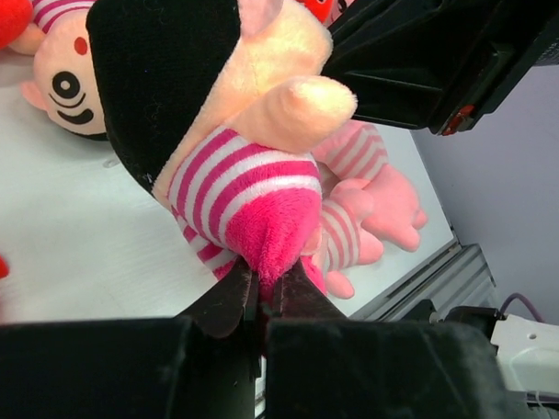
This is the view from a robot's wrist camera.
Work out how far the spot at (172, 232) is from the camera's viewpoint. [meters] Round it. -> I'd estimate 0.37 meters.
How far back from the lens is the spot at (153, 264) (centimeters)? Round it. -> About 35 centimeters.
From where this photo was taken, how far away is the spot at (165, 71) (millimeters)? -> 131 millimeters.
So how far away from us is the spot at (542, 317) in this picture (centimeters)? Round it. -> Estimated at 63 centimeters.
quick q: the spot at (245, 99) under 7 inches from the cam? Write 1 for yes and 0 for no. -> 1
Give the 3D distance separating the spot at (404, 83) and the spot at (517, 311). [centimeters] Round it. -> ~68 centimeters
